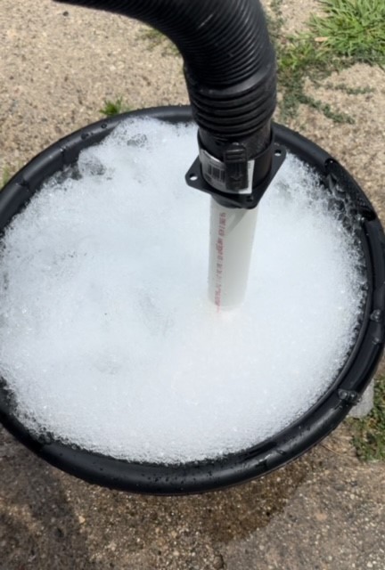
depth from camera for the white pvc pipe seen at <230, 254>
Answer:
approximately 1195 mm
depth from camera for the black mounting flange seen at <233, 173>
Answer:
approximately 1025 mm
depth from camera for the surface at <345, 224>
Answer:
approximately 1430 mm
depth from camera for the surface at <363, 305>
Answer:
approximately 1336 mm
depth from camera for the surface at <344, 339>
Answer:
approximately 1328 mm
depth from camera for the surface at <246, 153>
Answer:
approximately 1013 mm
